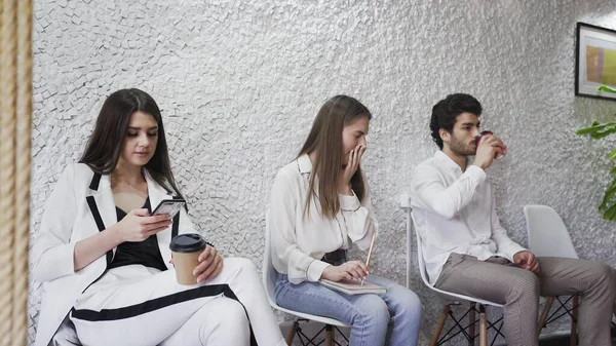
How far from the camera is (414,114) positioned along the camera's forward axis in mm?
2840

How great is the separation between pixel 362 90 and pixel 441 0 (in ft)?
2.40

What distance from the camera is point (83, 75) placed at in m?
2.05

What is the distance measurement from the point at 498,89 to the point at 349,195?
141 cm

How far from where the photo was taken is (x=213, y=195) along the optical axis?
230 cm

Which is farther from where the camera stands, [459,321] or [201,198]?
[459,321]

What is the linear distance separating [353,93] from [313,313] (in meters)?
1.15

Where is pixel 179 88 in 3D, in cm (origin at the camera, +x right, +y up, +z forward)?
(-52, 34, 223)

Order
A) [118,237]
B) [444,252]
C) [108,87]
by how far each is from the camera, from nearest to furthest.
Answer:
[118,237] → [108,87] → [444,252]

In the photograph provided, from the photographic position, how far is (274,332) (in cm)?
146

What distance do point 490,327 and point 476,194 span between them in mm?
777

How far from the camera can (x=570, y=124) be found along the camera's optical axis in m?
3.41

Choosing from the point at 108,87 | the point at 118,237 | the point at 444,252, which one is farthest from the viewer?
the point at 444,252

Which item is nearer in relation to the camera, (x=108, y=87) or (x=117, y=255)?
(x=117, y=255)

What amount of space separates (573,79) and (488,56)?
0.70 meters

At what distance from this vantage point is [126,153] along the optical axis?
176 cm

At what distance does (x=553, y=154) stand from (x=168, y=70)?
234 centimetres

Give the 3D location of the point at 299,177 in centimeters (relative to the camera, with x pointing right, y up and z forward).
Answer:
(-3, -2, 214)

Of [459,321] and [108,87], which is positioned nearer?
[108,87]

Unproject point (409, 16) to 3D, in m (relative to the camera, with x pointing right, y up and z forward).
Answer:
(0.52, 0.80, 2.84)

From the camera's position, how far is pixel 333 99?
87.8 inches

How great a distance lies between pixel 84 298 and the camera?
4.85 ft

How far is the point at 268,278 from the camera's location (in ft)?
6.97
